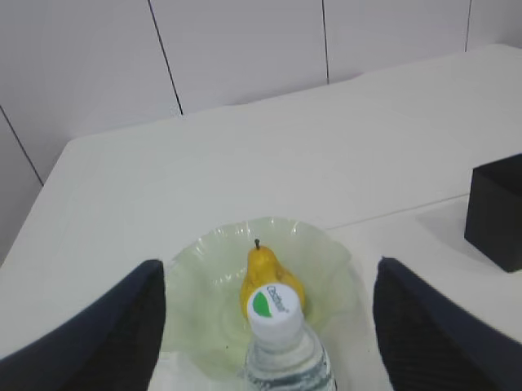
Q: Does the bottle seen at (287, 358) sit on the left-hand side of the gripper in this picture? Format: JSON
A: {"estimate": false}
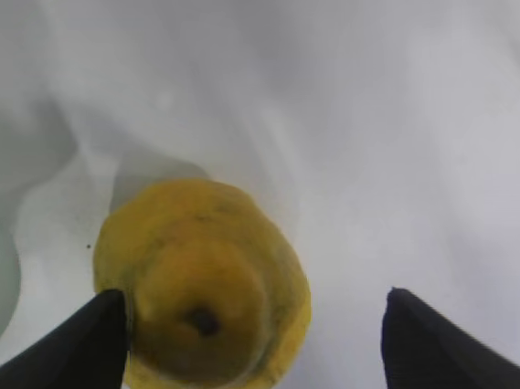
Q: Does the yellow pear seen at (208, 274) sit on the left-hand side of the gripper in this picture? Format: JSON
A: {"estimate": true}
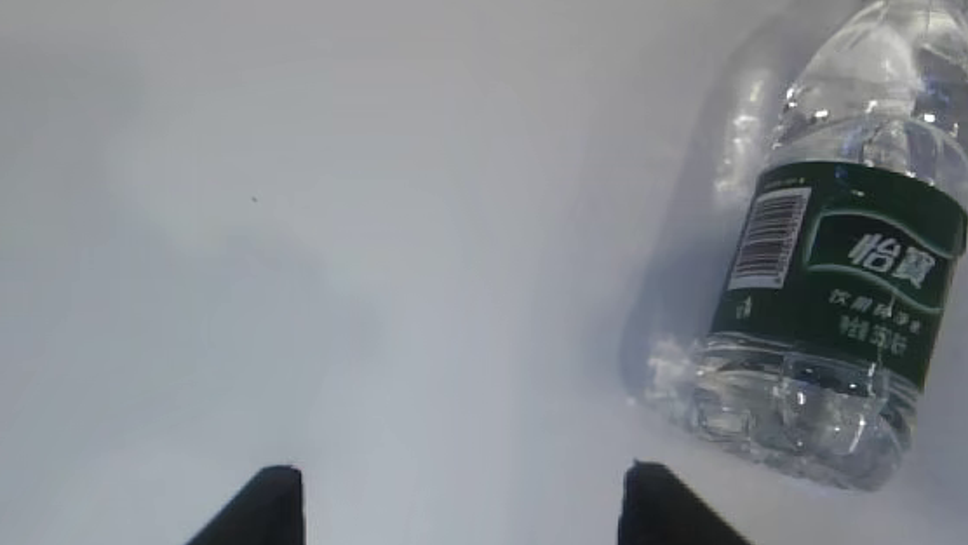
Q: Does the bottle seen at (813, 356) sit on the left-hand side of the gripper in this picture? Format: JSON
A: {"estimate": false}
